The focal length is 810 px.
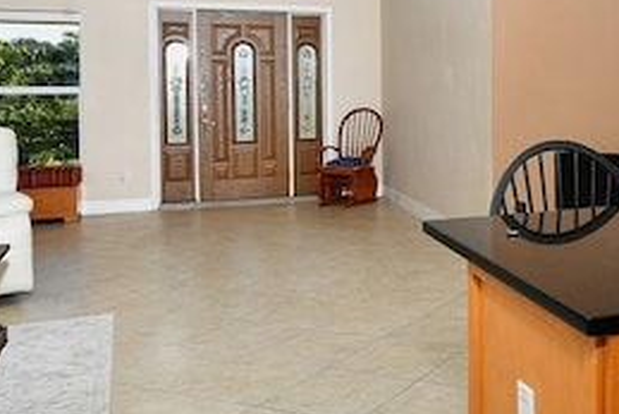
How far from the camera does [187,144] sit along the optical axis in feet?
28.4

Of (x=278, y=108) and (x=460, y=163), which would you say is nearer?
(x=460, y=163)

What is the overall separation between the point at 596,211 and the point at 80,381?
234 cm

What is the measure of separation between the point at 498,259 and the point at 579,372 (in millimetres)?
329

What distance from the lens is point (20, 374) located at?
362cm

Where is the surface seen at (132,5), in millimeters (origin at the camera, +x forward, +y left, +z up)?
(8215, 1683, 1980)

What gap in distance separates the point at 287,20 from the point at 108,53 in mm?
1815

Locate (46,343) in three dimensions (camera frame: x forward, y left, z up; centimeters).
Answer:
(403, 118, -62)

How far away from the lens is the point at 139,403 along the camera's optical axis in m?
3.25

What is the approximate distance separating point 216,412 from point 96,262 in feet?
10.3

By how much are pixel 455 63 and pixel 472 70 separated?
1.40 ft

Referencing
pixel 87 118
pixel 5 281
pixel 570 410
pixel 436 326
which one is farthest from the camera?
pixel 87 118

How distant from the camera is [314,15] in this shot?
28.6 feet

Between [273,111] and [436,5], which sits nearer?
[436,5]

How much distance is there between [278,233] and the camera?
22.8ft

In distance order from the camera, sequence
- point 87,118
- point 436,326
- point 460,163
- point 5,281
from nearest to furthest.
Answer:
point 436,326
point 5,281
point 460,163
point 87,118

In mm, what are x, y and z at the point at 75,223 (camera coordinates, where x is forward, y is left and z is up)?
(7865, 2079, -134)

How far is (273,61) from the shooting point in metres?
8.70

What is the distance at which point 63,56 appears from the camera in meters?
8.22

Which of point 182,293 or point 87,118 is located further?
point 87,118

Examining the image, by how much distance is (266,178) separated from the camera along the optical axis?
8926 millimetres

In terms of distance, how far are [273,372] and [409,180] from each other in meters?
4.53

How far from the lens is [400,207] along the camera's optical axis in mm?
8043
